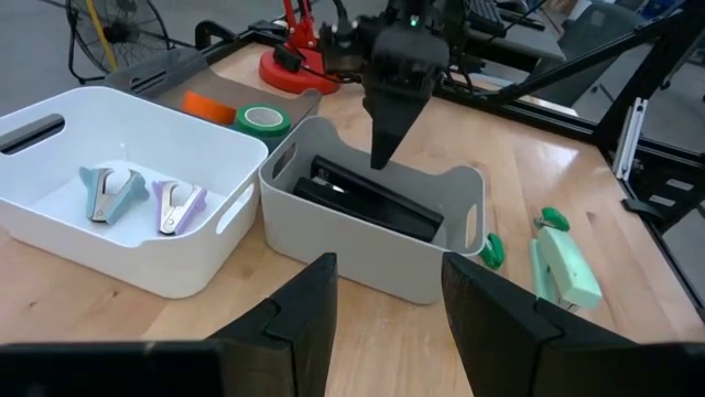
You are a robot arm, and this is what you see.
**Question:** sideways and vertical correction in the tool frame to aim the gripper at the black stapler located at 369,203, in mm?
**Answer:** Move 3 mm right and 72 mm down.

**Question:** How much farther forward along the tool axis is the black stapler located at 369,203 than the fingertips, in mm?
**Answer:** Roughly 250 mm ahead of the tips.

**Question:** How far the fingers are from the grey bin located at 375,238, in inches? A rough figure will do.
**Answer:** 7 in, roughly.

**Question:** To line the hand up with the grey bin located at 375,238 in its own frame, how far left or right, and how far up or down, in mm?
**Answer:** The gripper should go 5 mm right and 68 mm down.

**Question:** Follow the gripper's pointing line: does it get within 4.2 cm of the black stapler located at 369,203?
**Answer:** no

